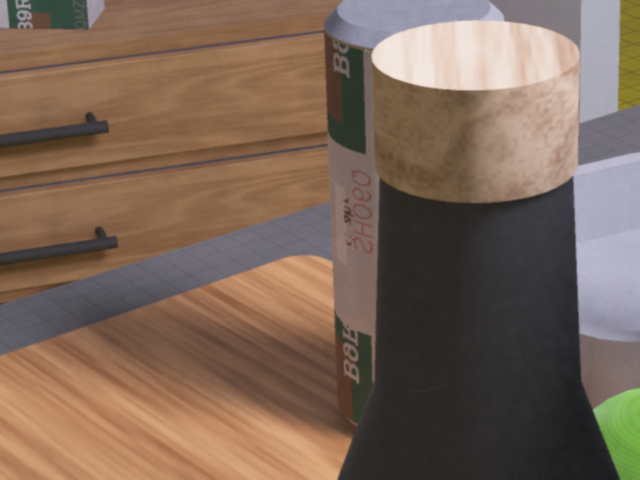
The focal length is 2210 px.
Which one is deeper in the image, the point at column 558, row 232 or the point at column 598, row 181? The point at column 598, row 181.
Between the point at column 368, row 75 and the point at column 608, row 430, which is at greater depth? The point at column 368, row 75.
Depth order question: does the point at column 254, row 255 come after the point at column 397, row 22 going away from the camera? Yes.
Let me know whether the point at column 421, row 13 is farther from the camera than 100 centimeters. No.
From the point at column 598, row 181, how far is the point at column 397, row 22? Measure in cm. 18.8 centimeters.
Roughly how far is the point at column 558, row 232 from the point at column 608, row 430 in the actual scene? Measure in cm. 22.9 centimeters.
